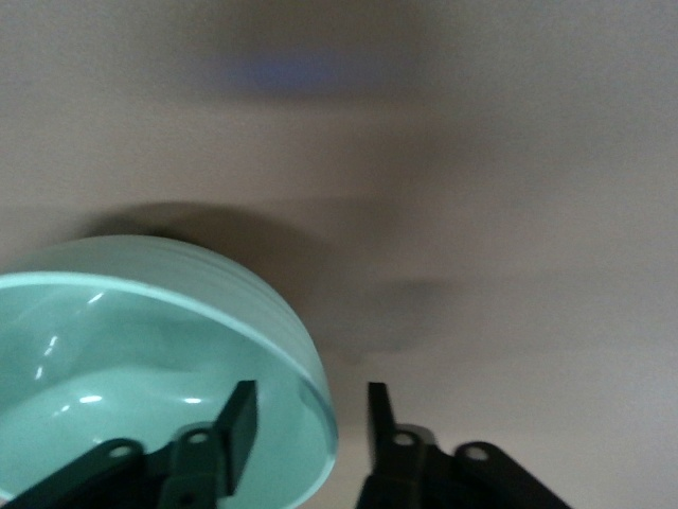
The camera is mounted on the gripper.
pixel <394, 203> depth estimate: 15.0cm
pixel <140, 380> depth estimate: 17.5cm
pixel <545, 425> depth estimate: 22.5cm
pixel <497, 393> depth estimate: 21.0cm
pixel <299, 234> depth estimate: 15.7cm
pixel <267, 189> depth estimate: 14.7cm
